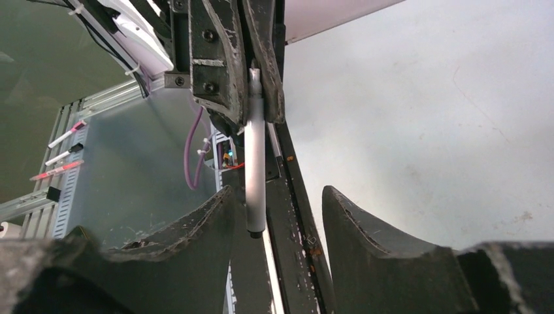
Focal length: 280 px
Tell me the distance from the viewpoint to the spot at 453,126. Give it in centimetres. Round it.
About 45 cm.
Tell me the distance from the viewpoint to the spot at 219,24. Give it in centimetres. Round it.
About 13 cm.
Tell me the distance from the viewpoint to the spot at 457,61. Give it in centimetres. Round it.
About 51 cm.
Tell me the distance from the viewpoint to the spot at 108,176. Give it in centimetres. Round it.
About 61 cm.
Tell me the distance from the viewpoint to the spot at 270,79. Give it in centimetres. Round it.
About 12 cm.
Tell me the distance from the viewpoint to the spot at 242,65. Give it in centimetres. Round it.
About 12 cm.
